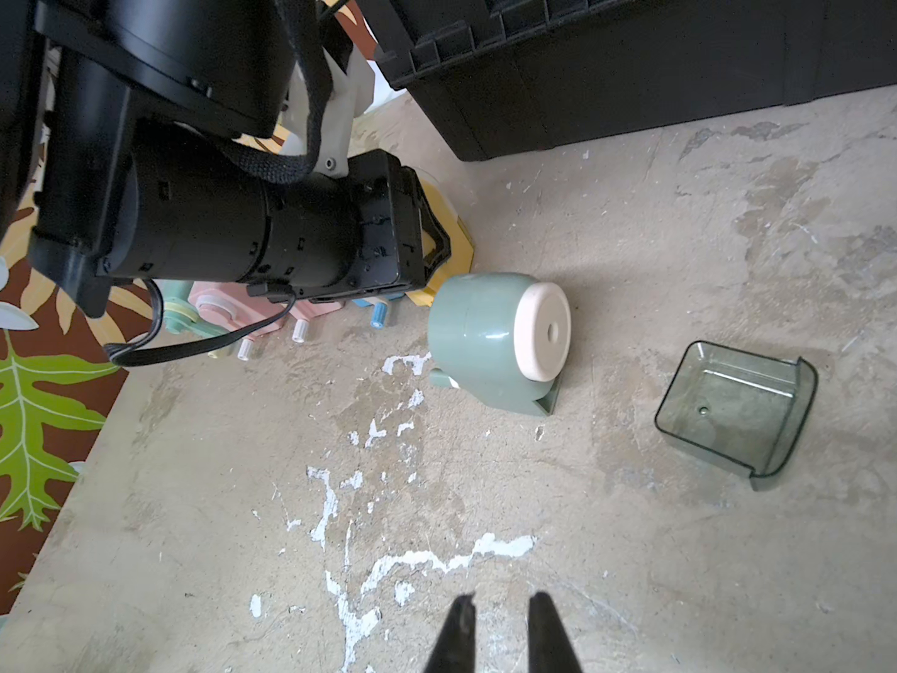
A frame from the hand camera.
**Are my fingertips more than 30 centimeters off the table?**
No

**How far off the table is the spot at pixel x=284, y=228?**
16.1 centimeters

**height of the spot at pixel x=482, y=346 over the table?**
7.7 centimeters

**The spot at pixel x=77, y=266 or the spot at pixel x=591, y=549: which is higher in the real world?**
The spot at pixel x=77, y=266

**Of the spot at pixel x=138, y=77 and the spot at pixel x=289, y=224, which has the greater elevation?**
The spot at pixel x=138, y=77

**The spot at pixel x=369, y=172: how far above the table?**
13.9 centimeters

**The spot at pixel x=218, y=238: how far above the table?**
18.2 centimeters

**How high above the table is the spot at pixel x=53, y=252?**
21.3 centimeters

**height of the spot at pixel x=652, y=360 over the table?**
0.0 centimeters

